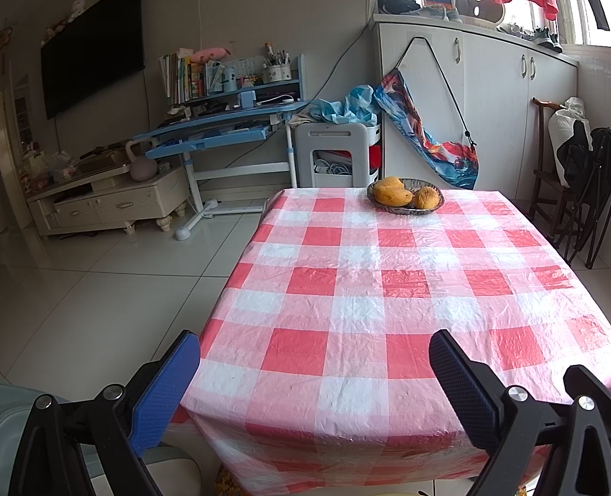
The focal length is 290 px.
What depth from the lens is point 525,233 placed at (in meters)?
0.385

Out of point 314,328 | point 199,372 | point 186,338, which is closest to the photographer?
point 186,338

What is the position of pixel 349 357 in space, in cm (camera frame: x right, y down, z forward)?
(3.9, 10.0, 24.5)

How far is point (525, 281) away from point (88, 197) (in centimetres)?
207.5

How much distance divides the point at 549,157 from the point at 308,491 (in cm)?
174.4

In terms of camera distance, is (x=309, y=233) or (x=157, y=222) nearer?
(x=309, y=233)

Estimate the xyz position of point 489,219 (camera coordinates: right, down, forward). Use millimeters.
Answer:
(331, -52, 436)

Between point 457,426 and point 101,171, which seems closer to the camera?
point 457,426

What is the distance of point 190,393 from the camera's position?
8.48 inches

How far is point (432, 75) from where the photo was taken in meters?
1.027

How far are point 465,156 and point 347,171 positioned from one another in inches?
23.03

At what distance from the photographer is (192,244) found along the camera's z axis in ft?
4.425

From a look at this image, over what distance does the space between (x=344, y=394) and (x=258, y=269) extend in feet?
0.692

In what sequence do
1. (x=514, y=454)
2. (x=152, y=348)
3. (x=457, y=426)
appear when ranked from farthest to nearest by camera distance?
(x=152, y=348) > (x=457, y=426) > (x=514, y=454)

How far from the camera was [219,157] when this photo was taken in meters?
1.572

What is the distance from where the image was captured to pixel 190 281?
1.091 metres

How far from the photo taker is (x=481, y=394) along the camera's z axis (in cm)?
6.5

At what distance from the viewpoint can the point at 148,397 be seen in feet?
0.219

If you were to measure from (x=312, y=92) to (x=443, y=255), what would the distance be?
1.311 meters

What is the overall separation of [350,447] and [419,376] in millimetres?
85

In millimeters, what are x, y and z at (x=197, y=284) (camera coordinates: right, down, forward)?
(-430, 143, 1068)

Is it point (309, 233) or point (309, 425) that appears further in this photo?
point (309, 233)

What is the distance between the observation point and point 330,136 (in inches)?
48.13
